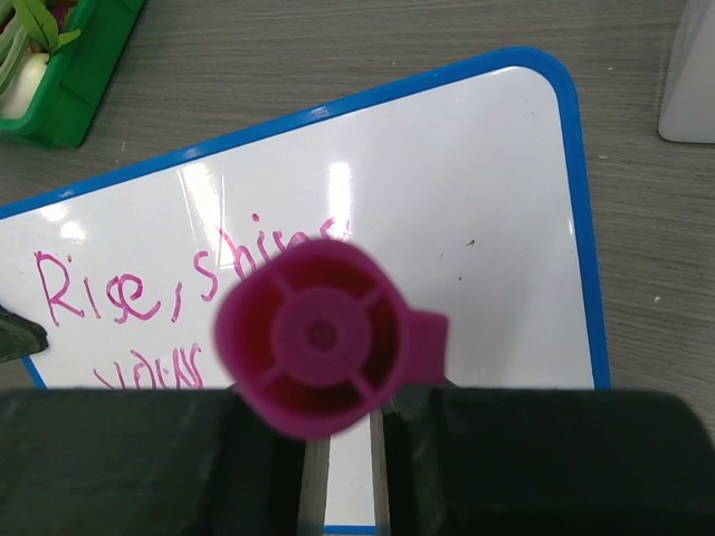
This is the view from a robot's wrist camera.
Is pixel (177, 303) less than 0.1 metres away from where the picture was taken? no
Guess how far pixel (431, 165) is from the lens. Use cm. 15.5 centimetres
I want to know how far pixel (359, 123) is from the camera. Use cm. 15.8 centimetres
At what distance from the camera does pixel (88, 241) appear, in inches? 8.3 inches
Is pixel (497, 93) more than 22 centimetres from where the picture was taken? no
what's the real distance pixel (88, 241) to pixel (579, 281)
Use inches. 8.5 inches
